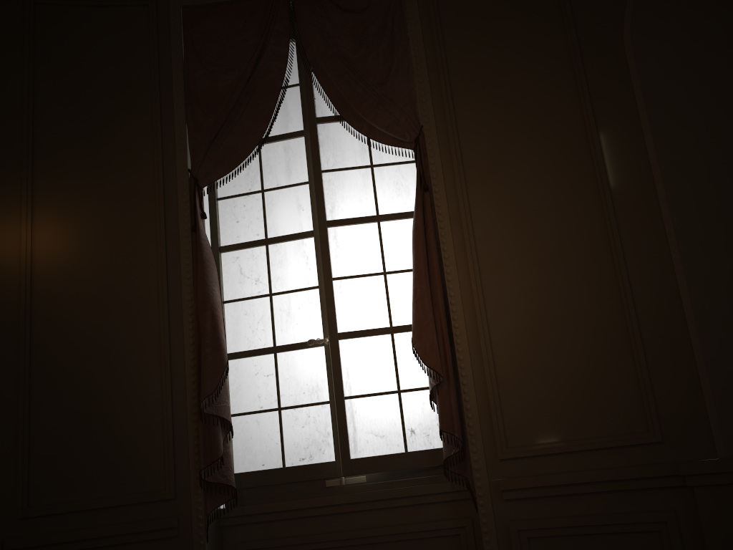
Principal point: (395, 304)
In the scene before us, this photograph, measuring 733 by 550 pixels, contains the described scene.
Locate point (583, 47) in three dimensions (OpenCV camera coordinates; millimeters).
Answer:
(869, -1191, 2947)

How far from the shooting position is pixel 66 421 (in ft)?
10.1

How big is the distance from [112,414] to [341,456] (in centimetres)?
115

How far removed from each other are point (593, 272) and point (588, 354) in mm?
359

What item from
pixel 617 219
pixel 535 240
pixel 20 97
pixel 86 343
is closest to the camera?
pixel 617 219

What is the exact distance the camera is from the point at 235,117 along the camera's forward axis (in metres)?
3.51

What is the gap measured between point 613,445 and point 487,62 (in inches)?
76.3

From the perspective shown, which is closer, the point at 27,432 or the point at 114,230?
the point at 27,432

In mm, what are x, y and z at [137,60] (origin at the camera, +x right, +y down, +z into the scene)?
(-1468, -1383, 3603)

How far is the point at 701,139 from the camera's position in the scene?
9.40ft

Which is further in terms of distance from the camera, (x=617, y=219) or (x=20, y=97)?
(x=20, y=97)

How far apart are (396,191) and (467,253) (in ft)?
2.16

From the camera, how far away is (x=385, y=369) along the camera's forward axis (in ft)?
10.7

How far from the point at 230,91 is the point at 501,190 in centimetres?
161

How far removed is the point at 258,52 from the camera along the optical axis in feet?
11.7

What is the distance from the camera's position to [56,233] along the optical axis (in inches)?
130

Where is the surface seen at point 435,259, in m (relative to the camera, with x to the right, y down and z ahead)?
(0.19, -0.22, 3.09)

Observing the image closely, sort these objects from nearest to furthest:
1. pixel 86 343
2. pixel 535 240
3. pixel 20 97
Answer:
pixel 535 240
pixel 86 343
pixel 20 97

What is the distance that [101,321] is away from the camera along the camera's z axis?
127 inches

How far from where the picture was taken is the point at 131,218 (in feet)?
11.1

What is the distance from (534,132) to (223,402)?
200 centimetres

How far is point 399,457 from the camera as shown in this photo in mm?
3138

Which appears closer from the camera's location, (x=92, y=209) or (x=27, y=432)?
(x=27, y=432)
